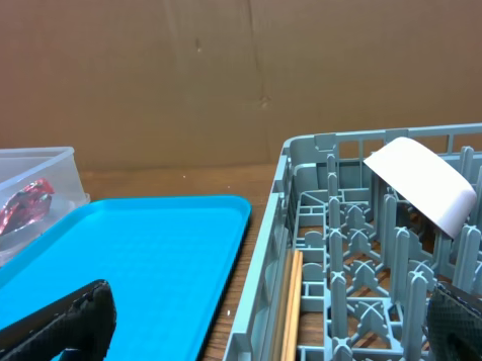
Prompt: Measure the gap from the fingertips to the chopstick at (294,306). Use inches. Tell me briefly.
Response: That's about 8.2 in.

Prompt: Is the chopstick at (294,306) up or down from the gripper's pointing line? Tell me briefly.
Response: Shift down.

